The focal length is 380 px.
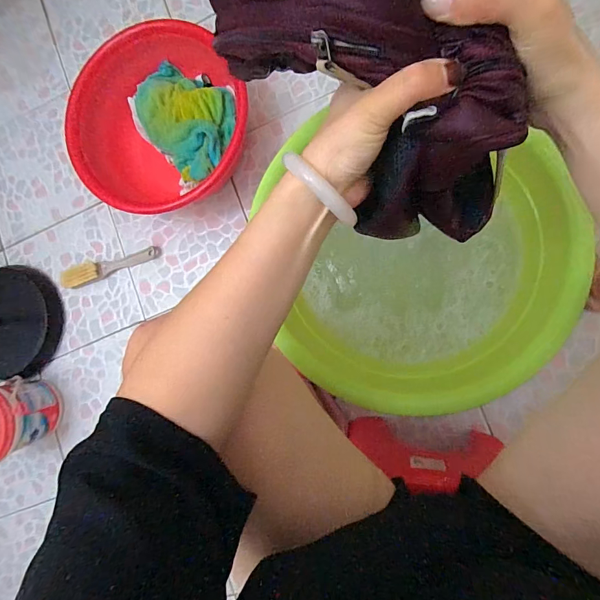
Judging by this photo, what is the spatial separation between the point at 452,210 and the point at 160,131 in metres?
0.672

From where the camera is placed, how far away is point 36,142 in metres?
0.921

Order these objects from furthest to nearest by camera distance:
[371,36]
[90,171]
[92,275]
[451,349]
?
[92,275]
[90,171]
[451,349]
[371,36]

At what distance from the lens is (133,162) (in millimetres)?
834

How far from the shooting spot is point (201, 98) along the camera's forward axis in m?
0.726

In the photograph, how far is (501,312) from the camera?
2.003 ft

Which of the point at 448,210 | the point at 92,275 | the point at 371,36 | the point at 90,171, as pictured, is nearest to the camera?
the point at 371,36

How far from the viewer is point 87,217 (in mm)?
894

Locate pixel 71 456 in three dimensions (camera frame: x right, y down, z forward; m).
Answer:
(-0.142, 0.097, 0.250)

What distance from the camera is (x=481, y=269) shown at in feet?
2.081

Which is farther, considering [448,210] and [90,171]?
[90,171]

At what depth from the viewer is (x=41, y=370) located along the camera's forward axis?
902mm

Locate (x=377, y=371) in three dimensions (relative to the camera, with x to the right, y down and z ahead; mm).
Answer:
(138, 124, 664)

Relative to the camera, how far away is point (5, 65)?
93.1 cm

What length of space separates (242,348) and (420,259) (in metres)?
0.477

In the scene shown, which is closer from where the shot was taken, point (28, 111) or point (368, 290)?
point (368, 290)

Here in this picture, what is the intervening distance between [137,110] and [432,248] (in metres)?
0.658

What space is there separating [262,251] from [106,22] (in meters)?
0.981

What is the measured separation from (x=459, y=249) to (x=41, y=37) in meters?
1.097

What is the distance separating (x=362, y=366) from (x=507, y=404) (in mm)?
284

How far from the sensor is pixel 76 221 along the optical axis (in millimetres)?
900

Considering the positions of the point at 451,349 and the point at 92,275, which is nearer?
the point at 451,349

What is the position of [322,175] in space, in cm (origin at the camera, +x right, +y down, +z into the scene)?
(1.6, -8.4, 24.6)
